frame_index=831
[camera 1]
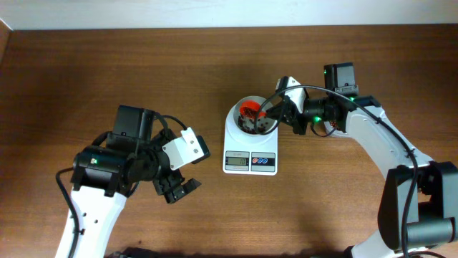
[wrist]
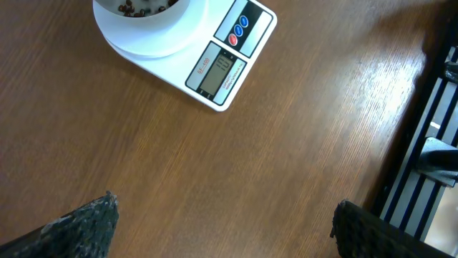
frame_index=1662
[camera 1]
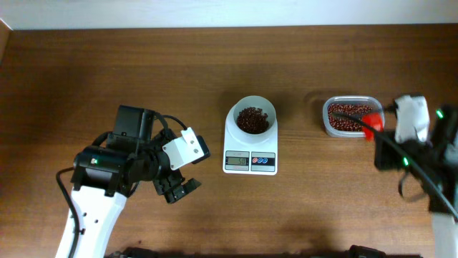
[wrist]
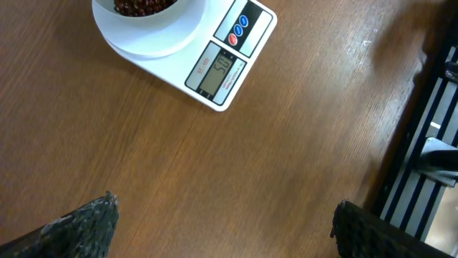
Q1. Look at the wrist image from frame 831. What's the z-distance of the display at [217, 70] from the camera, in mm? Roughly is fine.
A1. about 298 mm

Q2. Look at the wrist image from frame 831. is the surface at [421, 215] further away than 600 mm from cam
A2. no

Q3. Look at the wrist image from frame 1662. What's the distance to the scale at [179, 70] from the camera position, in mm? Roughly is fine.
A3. about 293 mm

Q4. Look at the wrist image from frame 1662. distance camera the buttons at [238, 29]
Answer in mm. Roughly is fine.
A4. about 303 mm

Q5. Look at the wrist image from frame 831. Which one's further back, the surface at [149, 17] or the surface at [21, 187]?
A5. the surface at [21, 187]

